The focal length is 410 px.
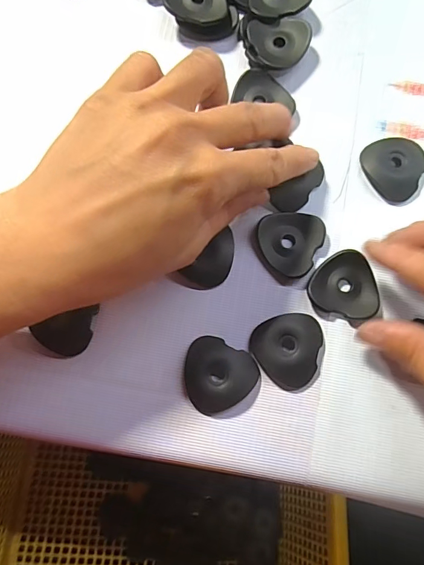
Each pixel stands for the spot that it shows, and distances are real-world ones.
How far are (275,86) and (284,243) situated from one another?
0.092m

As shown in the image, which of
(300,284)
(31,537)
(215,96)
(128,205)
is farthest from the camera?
(31,537)

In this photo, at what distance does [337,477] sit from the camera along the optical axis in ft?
0.641

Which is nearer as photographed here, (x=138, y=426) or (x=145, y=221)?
(x=145, y=221)

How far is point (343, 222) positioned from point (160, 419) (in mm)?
139

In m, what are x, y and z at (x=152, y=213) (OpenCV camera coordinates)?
(-0.021, -0.025, 0.148)

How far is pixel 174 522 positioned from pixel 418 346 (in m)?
0.320

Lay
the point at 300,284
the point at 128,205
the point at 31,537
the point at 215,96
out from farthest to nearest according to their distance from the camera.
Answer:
the point at 31,537 > the point at 300,284 > the point at 215,96 > the point at 128,205

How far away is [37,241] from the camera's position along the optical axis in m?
0.143

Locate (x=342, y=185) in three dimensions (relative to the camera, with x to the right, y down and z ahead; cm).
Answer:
(7.2, -5.4, 22.5)

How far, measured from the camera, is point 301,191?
220mm

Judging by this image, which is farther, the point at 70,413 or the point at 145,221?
the point at 70,413

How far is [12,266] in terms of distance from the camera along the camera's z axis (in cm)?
14.1

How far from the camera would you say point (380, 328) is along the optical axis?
0.187 m

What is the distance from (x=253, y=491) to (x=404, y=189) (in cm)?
31.0

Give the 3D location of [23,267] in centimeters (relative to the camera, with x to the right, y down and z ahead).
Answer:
(-6.5, -0.5, 14.1)

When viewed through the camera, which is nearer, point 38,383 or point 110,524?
point 38,383

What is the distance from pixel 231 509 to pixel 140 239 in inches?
13.27

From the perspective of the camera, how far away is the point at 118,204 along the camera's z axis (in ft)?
0.475

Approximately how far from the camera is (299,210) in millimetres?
221

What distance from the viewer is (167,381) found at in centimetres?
20.2

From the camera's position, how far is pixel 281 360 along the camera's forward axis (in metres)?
0.200

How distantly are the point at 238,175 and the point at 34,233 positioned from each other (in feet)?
0.260
